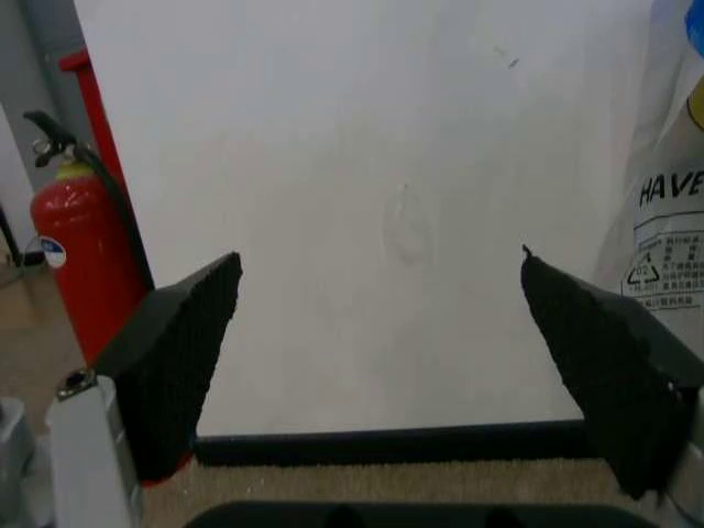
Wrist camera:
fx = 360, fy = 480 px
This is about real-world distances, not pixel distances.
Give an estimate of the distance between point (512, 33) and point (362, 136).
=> Looks like 7.4 inches.
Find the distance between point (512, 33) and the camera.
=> Maybe 15.5 inches.
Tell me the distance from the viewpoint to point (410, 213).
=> 18.2 inches.
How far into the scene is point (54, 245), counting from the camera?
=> The camera is 19.3 inches from point (54, 245).
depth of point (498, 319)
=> The depth is 19.1 inches.
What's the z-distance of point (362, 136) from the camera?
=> Roughly 17.4 inches.
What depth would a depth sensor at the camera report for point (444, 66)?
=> Maybe 16.2 inches.
